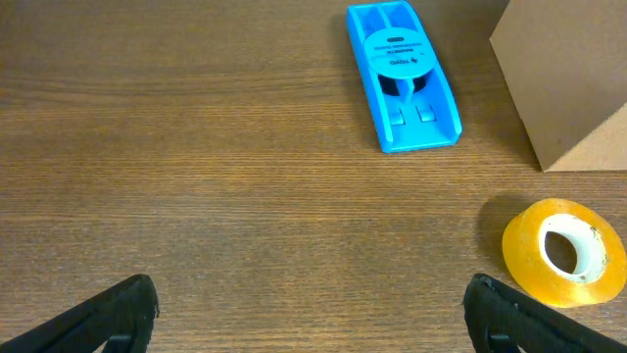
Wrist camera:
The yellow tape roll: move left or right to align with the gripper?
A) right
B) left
B) left
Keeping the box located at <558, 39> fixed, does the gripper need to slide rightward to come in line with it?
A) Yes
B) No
A) Yes
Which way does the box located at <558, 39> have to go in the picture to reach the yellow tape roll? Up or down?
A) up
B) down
B) down
